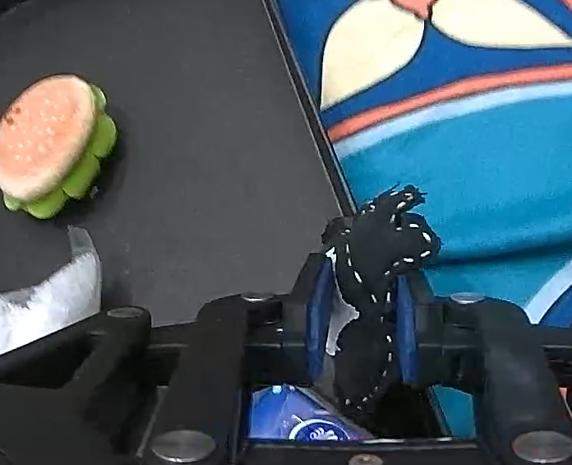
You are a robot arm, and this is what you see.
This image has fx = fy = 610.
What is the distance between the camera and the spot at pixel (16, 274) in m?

0.243 m

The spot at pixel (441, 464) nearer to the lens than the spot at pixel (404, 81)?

Yes

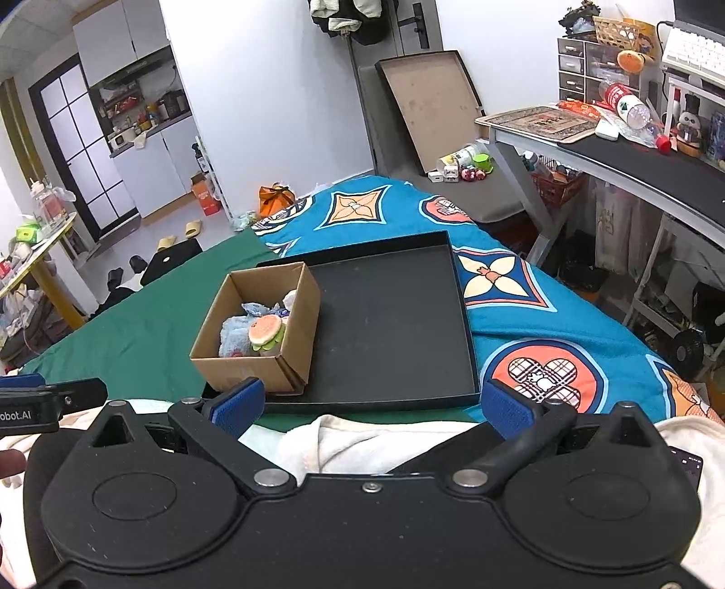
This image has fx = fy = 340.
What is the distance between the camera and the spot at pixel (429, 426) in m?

0.379 m

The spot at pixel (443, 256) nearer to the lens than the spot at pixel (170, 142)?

Yes

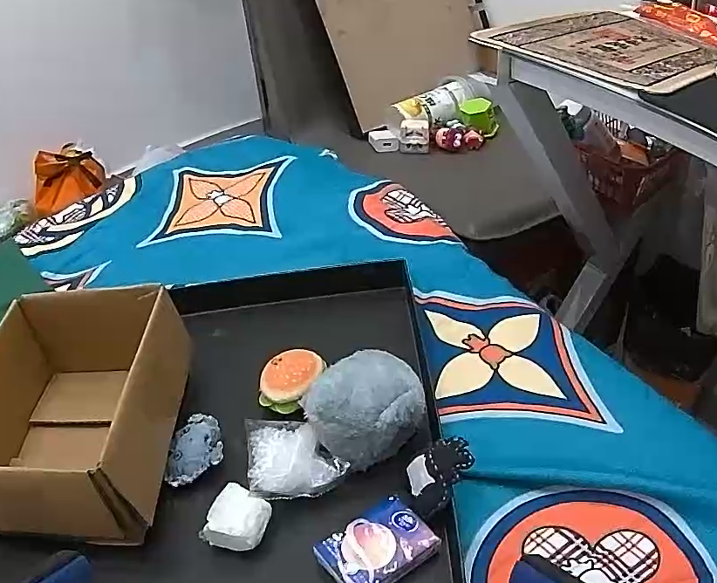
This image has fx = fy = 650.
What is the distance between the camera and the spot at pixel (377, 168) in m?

0.920 m

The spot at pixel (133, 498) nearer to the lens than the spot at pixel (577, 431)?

Yes

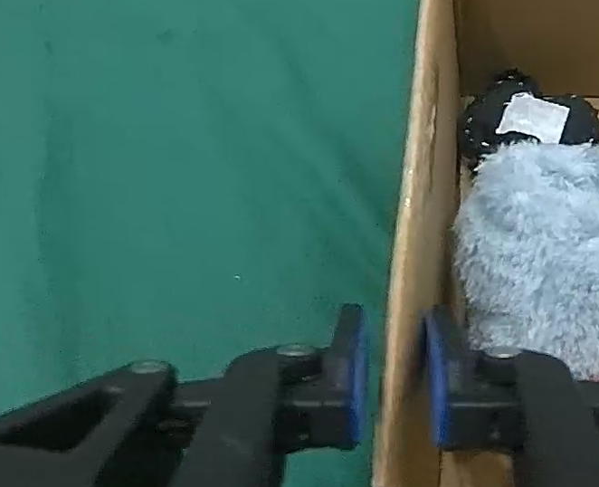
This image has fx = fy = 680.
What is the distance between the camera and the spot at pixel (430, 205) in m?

0.170 m

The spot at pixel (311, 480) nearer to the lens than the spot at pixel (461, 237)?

No

